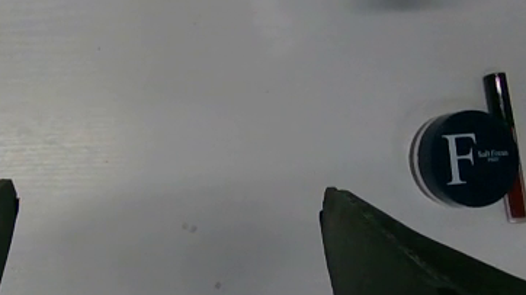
end effector approach offset of the compact at pixel (464, 153): 5.6in.
lateral move to align with the compact at pixel (464, 153): 7.2in right.
